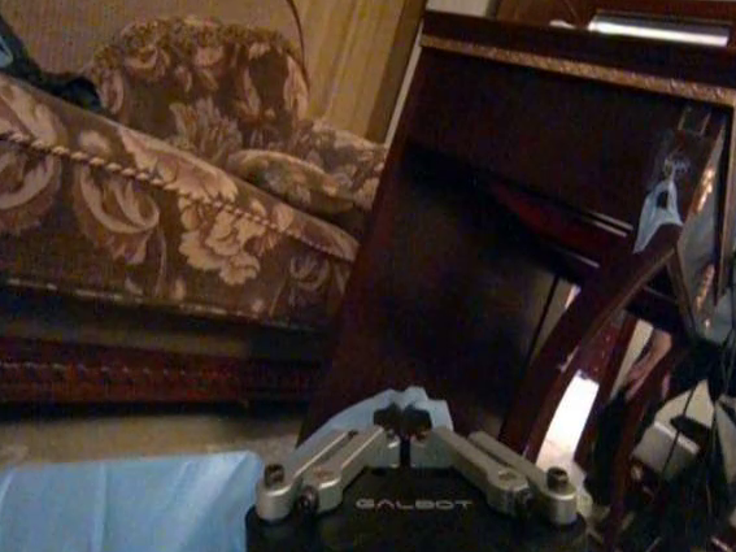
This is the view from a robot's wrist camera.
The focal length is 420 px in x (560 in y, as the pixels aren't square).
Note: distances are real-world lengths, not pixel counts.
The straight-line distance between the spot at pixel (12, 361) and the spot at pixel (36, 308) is 7.6 cm.
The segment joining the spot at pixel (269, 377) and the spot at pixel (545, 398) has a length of 79.8 cm.
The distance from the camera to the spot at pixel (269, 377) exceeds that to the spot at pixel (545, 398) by 62.5 cm.
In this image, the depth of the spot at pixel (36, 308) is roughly 74.4 cm.
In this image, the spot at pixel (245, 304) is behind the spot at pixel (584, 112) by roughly 38.4 cm.
